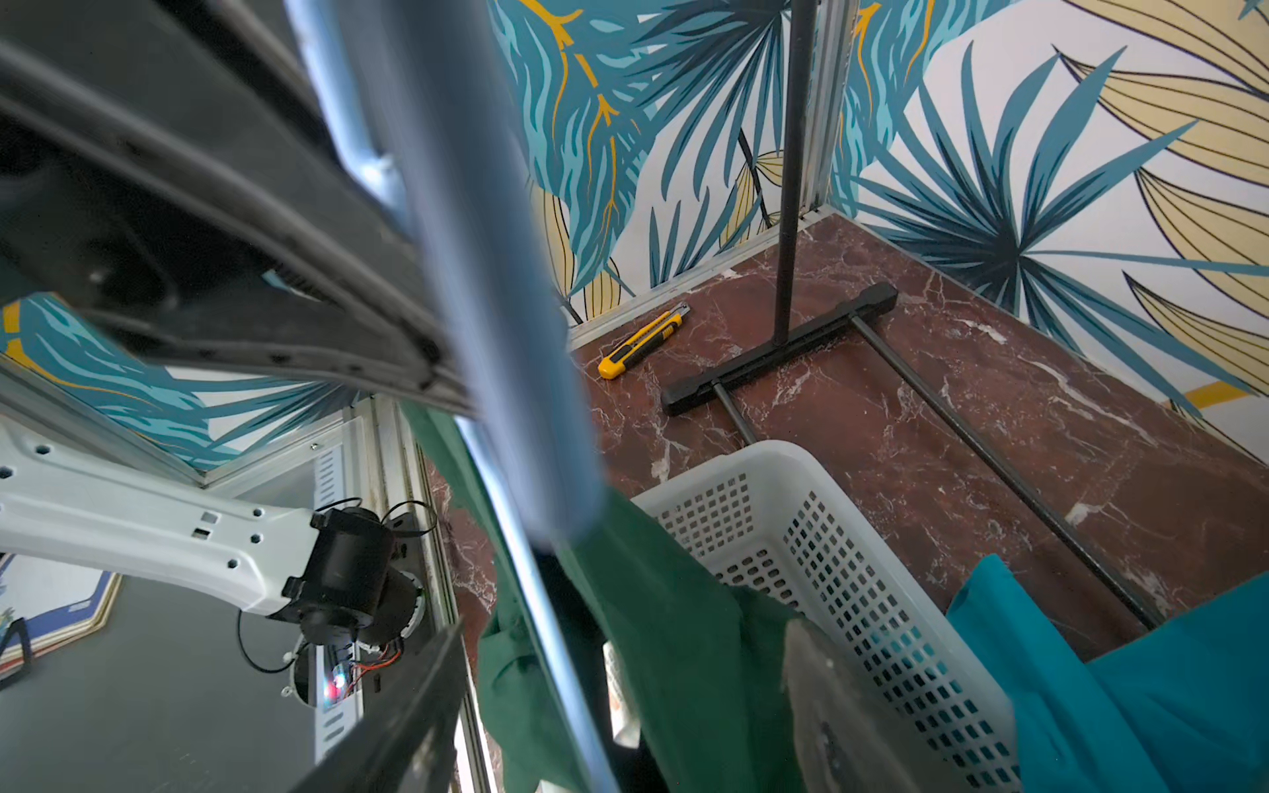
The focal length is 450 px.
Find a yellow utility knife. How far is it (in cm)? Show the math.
Position in the image: (636, 348)
Endpoints: (600, 375), (689, 308)
Span in the image = sqrt((689 - 600)^2 + (375 - 308)^2) = 111 px
Actual span: about 15.7 cm
Depth = focal length * actual span / span in the image = 450 * 15.7 / 111 = 63.6 cm
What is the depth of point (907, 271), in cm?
61.1
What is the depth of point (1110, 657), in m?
0.315
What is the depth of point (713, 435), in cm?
51.6
